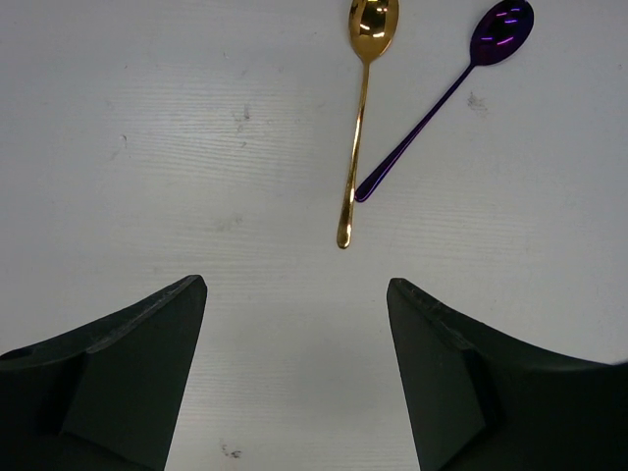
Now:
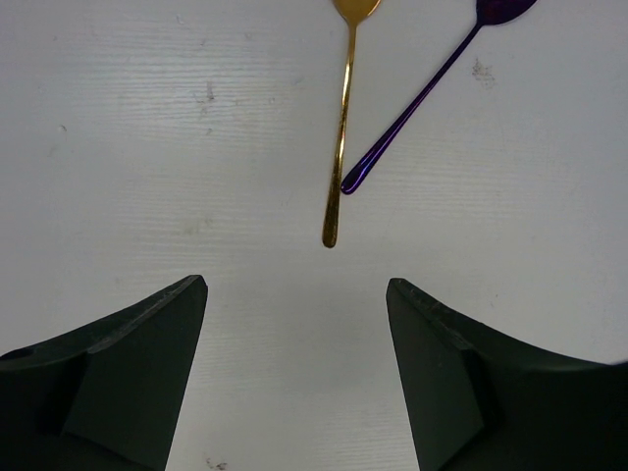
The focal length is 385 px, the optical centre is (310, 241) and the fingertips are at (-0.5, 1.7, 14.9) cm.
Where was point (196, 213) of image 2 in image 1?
[228, 213]
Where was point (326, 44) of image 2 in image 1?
[344, 78]
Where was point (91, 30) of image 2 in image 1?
[155, 62]
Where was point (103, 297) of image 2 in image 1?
[142, 284]
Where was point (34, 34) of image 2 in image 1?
[111, 64]
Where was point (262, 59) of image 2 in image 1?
[291, 87]
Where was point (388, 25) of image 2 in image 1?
[395, 63]
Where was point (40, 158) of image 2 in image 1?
[103, 161]
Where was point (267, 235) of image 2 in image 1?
[288, 236]
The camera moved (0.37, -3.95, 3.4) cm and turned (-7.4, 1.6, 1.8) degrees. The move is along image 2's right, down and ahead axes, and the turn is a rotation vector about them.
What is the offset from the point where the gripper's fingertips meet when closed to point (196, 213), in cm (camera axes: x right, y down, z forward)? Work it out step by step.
Same point in image 1: (228, 213)
Lens distortion: small
With the camera's turn undone = (228, 213) rotated by (7.4, -1.6, -1.8) degrees = (213, 165)
Shift in y = 165 - 213 = -48 px
Pixels from centre = 165 - 241 = -76 px
Depth = (focal length × move down - pixels from centre × move ahead) / shift = (385 × (-3.95) - (-76) × 3.4) / (-48) = (-1520.75 - (-258.4)) / (-48) = -1262.35 / (-48) = 26.3 cm
Right of the camera = (x - centre x) × depth / focal length = (196 - 310) × 26.3 / 385 = -7.8 cm
Down from the camera = (y - centre y) × depth / focal length = (213 - 241) × 26.3 / 385 = -1.9 cm
From the fingertips = (right, down, depth) - fingertips = (-7.8, -1.9, 26.3) - (-0.5, 1.7, 14.9) = (-7.3, -3.6, 11.4) cm
Is that point where the fingertips would close? no
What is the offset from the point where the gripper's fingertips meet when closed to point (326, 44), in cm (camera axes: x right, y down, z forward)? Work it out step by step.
Same point in image 1: (344, 78)
Lens distortion: small
With the camera's turn undone = (344, 78) rotated by (7.4, -1.6, -1.8) degrees = (329, 15)
Shift in y = 15 - 44 = -29 px
Pixels from centre = 15 - 241 = -226 px
Depth = (focal length × move down - pixels from centre × move ahead) / shift = (385 × (-3.95) - (-226) × 3.4) / (-29) = (-1520.75 - (-768.4)) / (-29) = -752.35 / (-29) = 25.9 cm
Right of the camera = (x - centre x) × depth / focal length = (326 - 310) × 25.9 / 385 = 1.1 cm
Down from the camera = (y - centre y) × depth / focal length = (44 - 241) × 25.9 / 385 = -13.3 cm
From the fingertips = (right, down, depth) - fingertips = (1.1, -13.3, 25.9) - (-0.5, 1.7, 14.9) = (1.6, -15.0, 11.0) cm
Is that point where the fingertips would close? no
